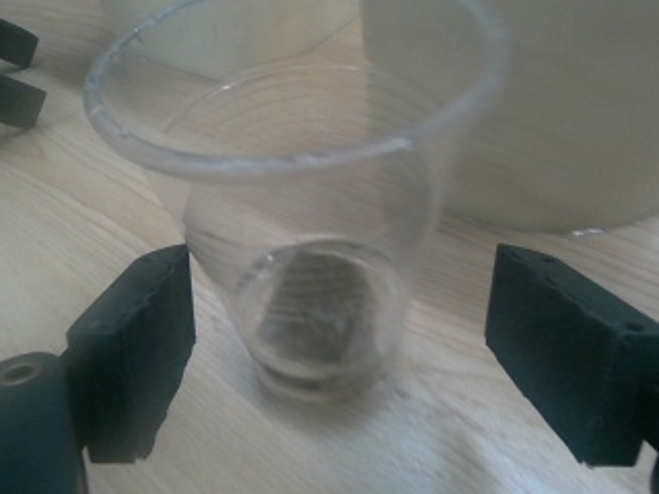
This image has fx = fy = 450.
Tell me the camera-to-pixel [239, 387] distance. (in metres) I'd estimate 0.133 metres.
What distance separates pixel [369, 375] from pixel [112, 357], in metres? About 0.084 metres.
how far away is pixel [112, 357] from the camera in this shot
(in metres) Roughly 0.062 metres.
